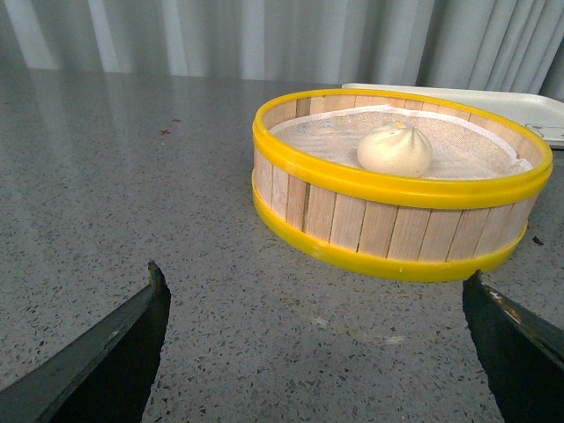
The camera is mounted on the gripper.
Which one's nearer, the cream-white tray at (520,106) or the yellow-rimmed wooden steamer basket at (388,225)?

yellow-rimmed wooden steamer basket

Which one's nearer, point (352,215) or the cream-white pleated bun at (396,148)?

point (352,215)

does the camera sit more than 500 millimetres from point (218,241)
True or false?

False

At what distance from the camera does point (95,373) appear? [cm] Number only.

6.6

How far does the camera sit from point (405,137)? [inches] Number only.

10.4

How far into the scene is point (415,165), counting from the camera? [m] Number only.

0.266

